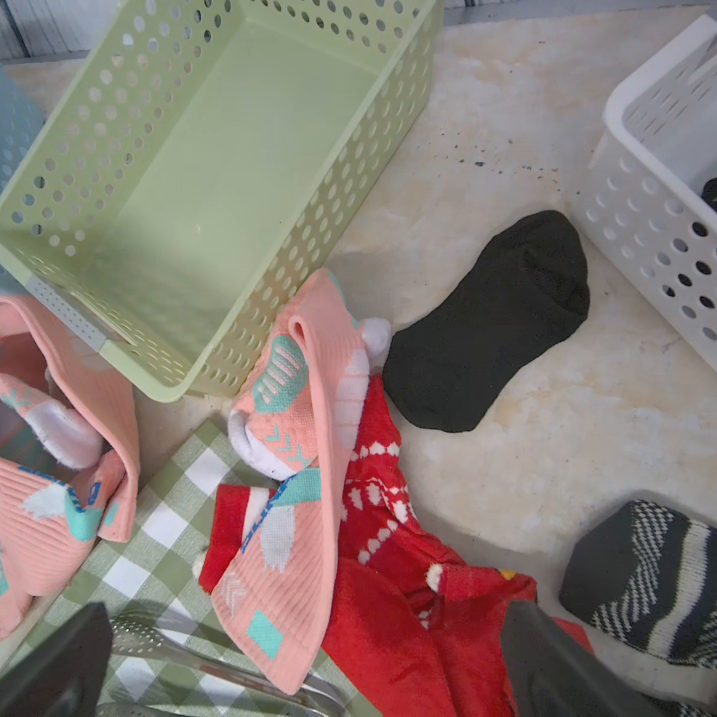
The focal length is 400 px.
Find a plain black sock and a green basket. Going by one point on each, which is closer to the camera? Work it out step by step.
Plain black sock: at (488, 323), depth ≈ 26.1 cm
Green basket: at (91, 186), depth ≈ 31.6 cm
Compare the depths: 26.1 < 31.6
Closer to the camera: plain black sock
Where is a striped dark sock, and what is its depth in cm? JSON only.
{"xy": [712, 590], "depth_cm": 21.3}
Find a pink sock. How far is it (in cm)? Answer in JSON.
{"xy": [303, 484], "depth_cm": 26.0}
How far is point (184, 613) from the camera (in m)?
0.290
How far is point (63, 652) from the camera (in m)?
0.076
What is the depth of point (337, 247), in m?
0.305
